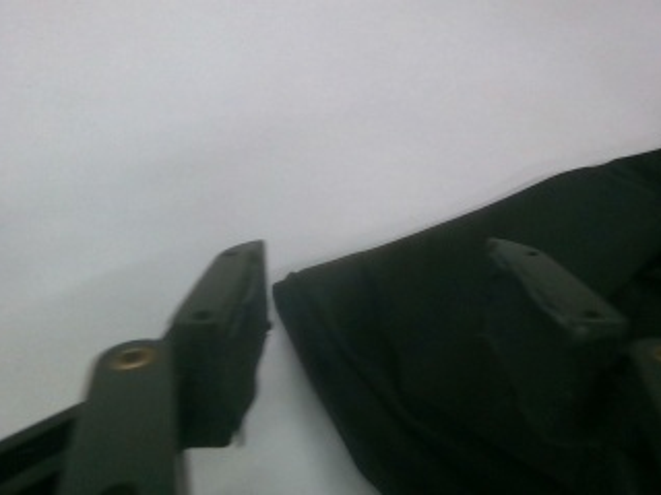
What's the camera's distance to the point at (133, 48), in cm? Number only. 19.7
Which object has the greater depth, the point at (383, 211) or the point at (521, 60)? point at (521, 60)
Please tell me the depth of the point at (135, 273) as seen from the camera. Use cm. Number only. 14.3
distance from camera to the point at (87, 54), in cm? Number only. 18.9
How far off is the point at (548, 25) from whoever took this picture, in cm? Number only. 30.1
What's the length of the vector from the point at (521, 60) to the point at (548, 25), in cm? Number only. 6.0
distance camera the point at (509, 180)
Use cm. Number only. 20.8
